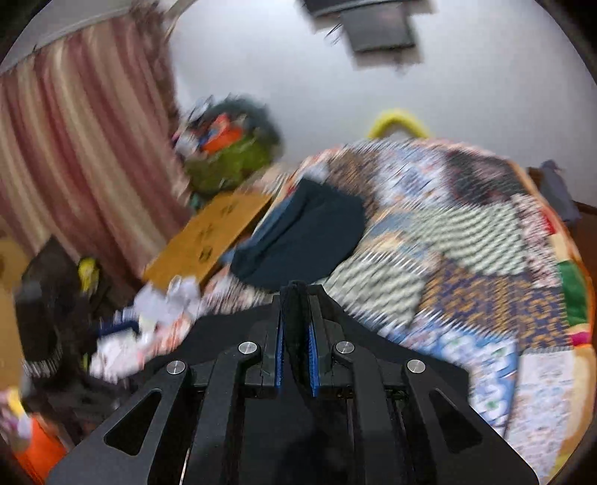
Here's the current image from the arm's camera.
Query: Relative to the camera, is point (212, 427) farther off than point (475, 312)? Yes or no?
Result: no
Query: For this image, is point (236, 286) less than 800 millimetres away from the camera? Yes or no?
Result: yes
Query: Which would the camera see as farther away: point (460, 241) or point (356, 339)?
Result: point (460, 241)
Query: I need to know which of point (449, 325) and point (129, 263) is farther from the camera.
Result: point (129, 263)
